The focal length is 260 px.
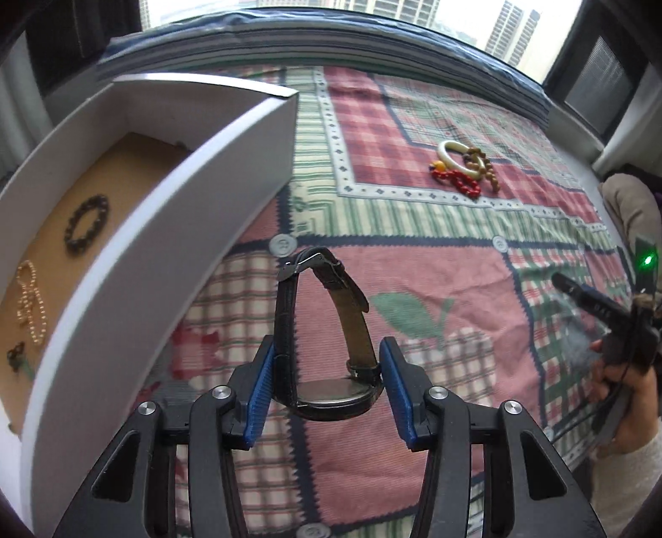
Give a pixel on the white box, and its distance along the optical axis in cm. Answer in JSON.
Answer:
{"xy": [132, 258], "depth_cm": 10.7}

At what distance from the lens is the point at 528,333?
0.705 feet

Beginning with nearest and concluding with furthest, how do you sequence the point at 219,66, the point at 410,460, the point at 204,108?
the point at 410,460 → the point at 204,108 → the point at 219,66

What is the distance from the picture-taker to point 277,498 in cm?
12.6

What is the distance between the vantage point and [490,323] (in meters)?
0.215

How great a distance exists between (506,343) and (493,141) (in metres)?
0.396

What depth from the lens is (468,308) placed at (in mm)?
221

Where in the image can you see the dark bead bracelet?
[87,224]

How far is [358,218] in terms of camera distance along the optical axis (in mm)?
250

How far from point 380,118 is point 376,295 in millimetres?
291

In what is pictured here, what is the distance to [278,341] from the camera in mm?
95

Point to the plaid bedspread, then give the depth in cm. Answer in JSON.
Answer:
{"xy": [436, 292], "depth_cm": 22.5}

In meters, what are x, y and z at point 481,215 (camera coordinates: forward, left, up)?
(0.283, -0.187, 0.067)

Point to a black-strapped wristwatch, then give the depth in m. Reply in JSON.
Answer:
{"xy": [326, 355], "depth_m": 0.187}

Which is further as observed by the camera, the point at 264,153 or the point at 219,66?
the point at 219,66

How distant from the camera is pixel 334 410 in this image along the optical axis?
0.090 m

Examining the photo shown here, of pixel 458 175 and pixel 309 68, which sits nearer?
pixel 458 175

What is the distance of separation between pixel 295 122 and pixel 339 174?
84mm

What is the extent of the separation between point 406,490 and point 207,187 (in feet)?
0.827

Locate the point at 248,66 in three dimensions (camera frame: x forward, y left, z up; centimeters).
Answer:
(38.5, 16.2, 40.4)

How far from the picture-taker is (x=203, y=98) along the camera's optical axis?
0.194 meters
